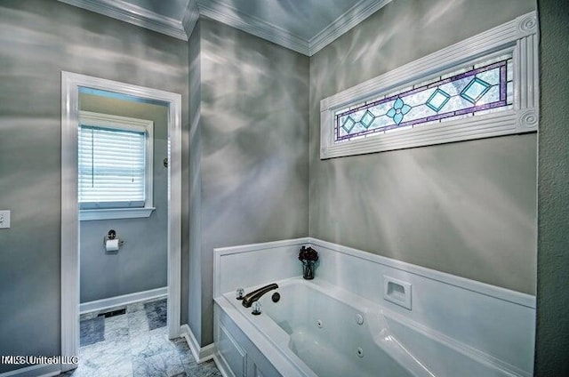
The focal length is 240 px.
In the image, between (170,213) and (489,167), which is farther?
(170,213)

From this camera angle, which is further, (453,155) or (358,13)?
(358,13)

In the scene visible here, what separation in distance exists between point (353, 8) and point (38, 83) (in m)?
2.27

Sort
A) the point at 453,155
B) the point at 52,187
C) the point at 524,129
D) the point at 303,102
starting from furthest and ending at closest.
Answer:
the point at 303,102
the point at 52,187
the point at 453,155
the point at 524,129

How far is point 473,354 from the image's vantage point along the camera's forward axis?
1228 millimetres

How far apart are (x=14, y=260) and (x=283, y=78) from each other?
2.37 meters

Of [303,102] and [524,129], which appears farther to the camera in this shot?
[303,102]

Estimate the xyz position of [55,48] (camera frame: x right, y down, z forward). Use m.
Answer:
(-1.56, -0.95, 1.67)

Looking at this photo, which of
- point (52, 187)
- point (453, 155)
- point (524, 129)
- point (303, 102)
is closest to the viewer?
point (524, 129)

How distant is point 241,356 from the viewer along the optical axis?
1480 mm

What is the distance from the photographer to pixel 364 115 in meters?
1.94

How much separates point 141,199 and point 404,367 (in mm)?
2925

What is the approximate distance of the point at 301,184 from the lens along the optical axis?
236cm

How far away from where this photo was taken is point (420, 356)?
1.39 meters

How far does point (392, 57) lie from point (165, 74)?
1.78 meters

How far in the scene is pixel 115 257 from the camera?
2.71 m

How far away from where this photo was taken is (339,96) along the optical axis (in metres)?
2.08

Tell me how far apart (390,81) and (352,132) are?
476 mm

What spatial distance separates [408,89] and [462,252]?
107 centimetres

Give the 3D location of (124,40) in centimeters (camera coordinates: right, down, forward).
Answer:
(-123, -114, 189)

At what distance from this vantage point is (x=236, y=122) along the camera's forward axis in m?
2.00

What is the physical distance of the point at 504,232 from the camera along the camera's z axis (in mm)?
1195

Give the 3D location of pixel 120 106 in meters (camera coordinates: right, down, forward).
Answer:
(-1.85, -0.93, 2.75)
